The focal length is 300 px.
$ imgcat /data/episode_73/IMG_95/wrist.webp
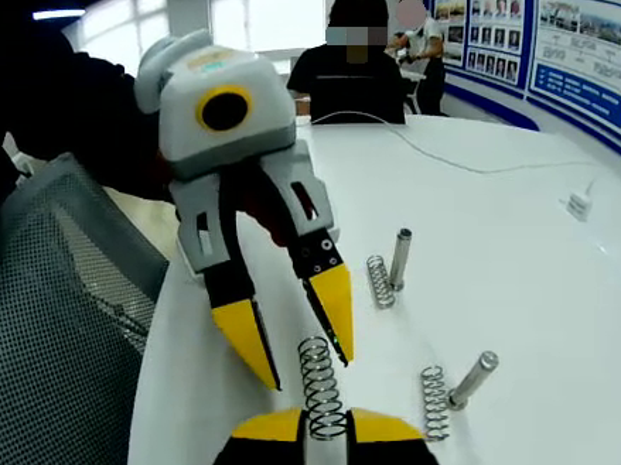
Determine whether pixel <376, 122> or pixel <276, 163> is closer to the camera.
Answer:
Pixel <276, 163>
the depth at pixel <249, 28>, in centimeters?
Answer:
339.8 centimeters
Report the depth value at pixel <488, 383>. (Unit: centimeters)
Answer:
16.6 centimeters
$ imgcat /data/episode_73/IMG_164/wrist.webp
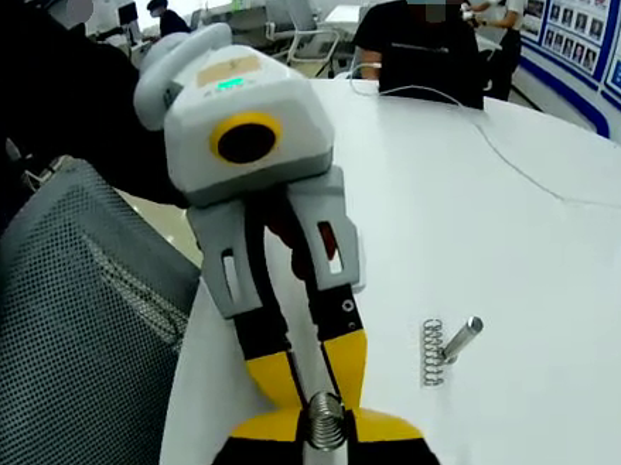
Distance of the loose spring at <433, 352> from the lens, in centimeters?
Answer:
20.6 centimeters
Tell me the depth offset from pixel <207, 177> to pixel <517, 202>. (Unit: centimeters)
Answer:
19.7 centimeters
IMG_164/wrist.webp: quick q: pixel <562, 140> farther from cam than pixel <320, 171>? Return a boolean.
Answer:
True
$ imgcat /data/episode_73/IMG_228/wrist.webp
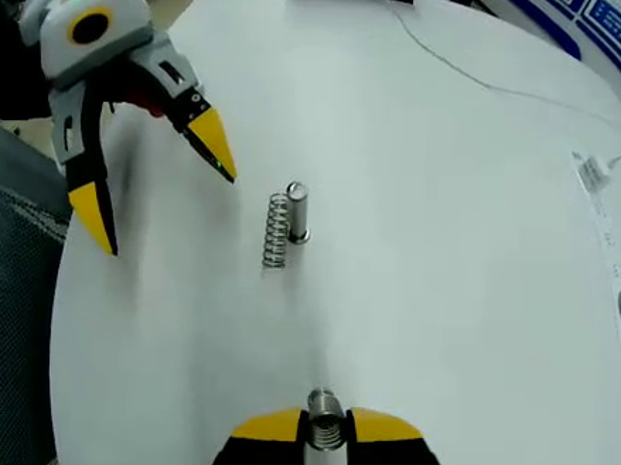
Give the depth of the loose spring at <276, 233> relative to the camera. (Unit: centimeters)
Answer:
20.7 centimeters
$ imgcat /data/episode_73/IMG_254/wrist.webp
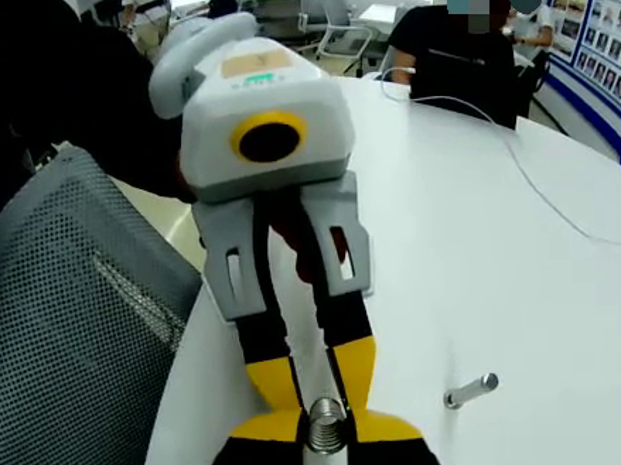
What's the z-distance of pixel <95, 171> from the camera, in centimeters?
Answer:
17.4 centimeters
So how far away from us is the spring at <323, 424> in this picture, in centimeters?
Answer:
10.0 centimeters
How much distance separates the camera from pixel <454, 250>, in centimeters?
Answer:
27.2 centimeters
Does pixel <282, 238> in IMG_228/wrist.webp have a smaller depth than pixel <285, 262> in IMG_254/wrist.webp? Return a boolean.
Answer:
True
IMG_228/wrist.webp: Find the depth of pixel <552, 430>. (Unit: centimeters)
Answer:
14.6 centimeters
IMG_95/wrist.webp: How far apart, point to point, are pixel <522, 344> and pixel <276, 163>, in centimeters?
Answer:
23.4 centimeters
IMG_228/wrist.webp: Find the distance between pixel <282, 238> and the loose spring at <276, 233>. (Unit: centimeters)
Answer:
0.5 centimeters
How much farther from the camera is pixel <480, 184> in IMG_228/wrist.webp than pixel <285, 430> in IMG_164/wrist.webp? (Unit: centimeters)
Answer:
16.3 centimeters
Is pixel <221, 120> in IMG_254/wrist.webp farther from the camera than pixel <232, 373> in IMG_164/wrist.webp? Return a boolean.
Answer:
False
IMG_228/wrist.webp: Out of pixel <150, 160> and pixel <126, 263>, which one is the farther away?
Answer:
Pixel <150, 160>
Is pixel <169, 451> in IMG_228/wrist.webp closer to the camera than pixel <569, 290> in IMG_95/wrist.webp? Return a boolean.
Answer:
True
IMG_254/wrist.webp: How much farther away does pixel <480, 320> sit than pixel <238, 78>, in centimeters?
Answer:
12.7 centimeters
